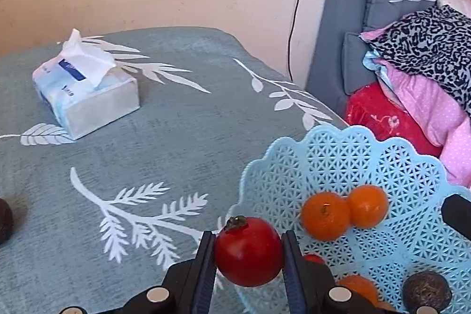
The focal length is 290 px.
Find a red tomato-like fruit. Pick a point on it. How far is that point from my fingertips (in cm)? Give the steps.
Where the fingertips would meet: pixel (248, 241), depth ≈ 13.1 cm
Red tomato-like fruit: pixel (249, 251), depth ≈ 10.8 cm
Ahead = object depth − fingertip depth = 10.8 − 13.1 = -2.3 cm
Right of the fingertips ≈ 0.1 cm
Down from the fingertips ≈ -0.2 cm
Distance = √(ahead² + right² + down²) = √((-2.3)² + 0.1² + (-0.2)²) = 2.3 cm
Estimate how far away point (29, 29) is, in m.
0.718
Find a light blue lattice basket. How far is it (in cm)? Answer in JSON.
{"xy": [368, 157], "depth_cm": 25.3}
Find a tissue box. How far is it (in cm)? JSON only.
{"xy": [87, 93], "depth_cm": 25.3}
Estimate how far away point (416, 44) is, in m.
1.191
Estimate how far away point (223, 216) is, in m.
0.236
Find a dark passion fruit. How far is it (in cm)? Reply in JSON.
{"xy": [427, 290], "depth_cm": 16.9}
